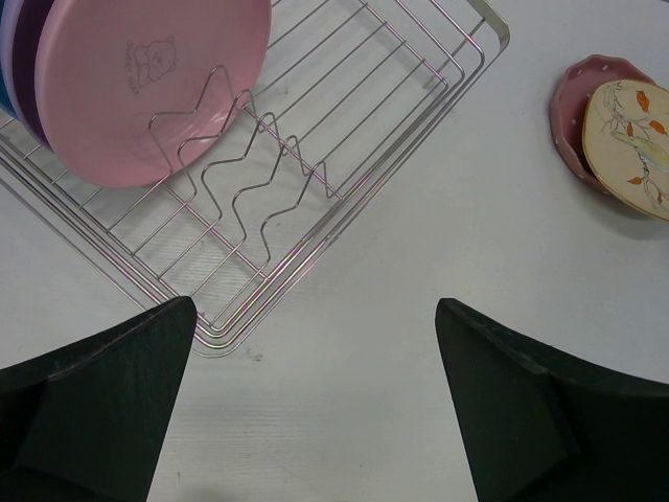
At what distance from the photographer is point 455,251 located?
0.449m

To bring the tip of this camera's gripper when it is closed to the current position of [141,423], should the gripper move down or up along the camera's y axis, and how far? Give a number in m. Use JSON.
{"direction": "down", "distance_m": 0.028}

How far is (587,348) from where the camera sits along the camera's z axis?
47.3cm

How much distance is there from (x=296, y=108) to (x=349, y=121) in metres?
0.059

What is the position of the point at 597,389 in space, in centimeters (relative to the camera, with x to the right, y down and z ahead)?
(4.2, 2.1, 6.3)

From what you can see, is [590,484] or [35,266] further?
[35,266]

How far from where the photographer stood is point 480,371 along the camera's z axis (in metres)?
0.106

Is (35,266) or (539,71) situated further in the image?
(539,71)

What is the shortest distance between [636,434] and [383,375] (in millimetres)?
366

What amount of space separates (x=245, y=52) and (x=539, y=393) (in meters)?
0.343

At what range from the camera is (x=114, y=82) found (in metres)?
0.261

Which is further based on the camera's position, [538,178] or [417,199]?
[538,178]

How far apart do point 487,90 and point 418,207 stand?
18.5cm

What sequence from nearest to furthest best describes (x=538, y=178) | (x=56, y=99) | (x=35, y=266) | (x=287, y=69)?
(x=56, y=99), (x=35, y=266), (x=287, y=69), (x=538, y=178)

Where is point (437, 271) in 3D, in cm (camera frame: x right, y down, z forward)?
(11.5, 1.5, 43.9)

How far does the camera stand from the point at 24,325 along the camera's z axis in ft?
1.099

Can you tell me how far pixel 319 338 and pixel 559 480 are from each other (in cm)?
33.0

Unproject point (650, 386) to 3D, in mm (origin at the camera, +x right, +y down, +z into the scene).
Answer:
(54, 22, 68)

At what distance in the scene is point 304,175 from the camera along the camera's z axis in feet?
1.354

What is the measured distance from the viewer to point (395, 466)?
1.297 ft

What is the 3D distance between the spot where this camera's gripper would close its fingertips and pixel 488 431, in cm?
7.1

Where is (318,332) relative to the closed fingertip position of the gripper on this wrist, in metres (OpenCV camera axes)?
(-0.006, 0.055, 0.248)

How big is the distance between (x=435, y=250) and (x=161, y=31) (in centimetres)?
31.9

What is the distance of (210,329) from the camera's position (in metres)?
0.372

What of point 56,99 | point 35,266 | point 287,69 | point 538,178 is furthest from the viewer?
point 538,178

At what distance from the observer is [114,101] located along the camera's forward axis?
27.2 cm

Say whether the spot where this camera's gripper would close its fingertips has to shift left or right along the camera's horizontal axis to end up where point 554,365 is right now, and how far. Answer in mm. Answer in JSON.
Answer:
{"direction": "right", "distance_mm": 51}
